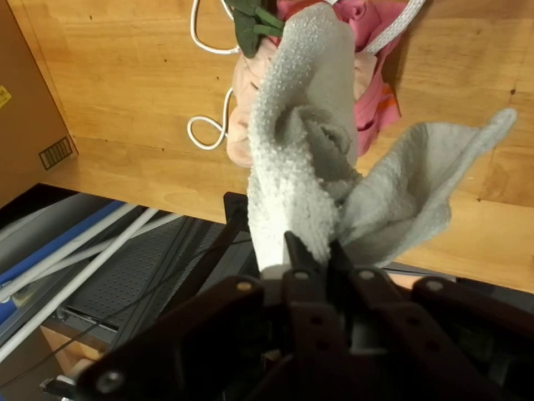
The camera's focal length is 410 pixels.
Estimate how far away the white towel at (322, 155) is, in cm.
17.2
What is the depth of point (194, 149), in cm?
72.8
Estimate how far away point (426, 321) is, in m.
0.097
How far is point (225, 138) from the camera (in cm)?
68.4
